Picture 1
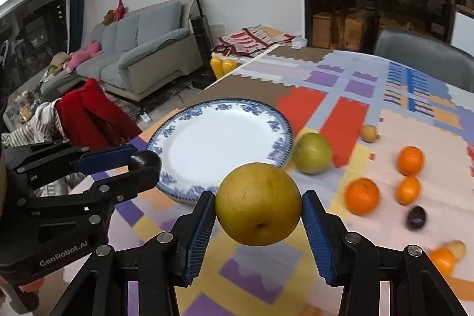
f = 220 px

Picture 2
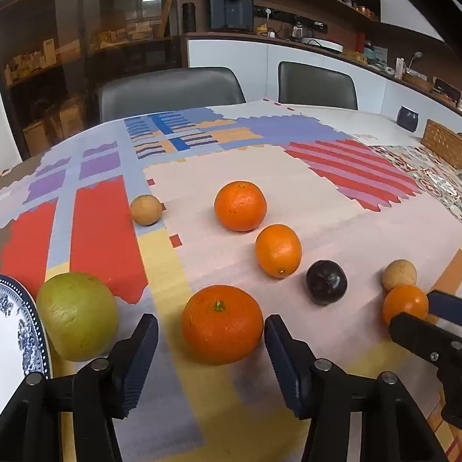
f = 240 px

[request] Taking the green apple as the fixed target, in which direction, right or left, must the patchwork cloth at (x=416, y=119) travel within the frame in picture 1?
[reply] left
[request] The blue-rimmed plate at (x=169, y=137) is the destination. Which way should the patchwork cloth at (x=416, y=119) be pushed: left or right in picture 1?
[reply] left
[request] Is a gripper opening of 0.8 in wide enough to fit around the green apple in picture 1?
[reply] No.
